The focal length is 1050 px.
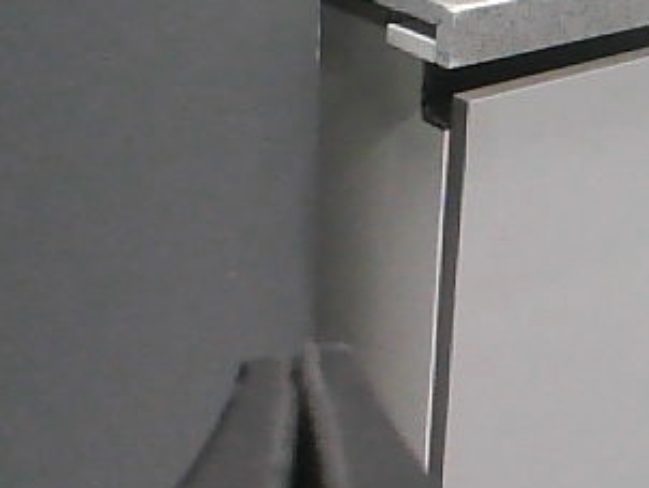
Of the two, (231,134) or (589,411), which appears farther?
(589,411)

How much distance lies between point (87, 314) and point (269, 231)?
0.13 m

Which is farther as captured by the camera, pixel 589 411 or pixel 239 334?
pixel 589 411

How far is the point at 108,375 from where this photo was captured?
2.130 ft

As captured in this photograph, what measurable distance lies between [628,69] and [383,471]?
0.81m

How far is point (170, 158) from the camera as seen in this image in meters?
0.62

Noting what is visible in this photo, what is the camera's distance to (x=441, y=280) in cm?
83.2

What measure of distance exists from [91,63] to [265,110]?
0.12m

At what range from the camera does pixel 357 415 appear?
0.329 feet

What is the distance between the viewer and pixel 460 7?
0.72 meters

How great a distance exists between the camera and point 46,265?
59.8 cm

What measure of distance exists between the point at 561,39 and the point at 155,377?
0.39m

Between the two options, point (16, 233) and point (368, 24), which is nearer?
point (16, 233)

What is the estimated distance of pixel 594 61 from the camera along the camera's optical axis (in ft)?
2.76

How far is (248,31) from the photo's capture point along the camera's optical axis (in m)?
0.62

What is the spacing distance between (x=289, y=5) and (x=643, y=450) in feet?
2.27

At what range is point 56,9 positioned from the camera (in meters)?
0.54

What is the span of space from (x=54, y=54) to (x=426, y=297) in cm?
39.7

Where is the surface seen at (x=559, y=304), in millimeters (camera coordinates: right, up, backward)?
(202, -51, -920)

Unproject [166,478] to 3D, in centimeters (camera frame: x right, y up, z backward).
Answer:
(-10.2, -15.0, -70.0)

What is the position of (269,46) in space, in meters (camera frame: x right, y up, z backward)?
(-0.033, 0.120, -0.633)
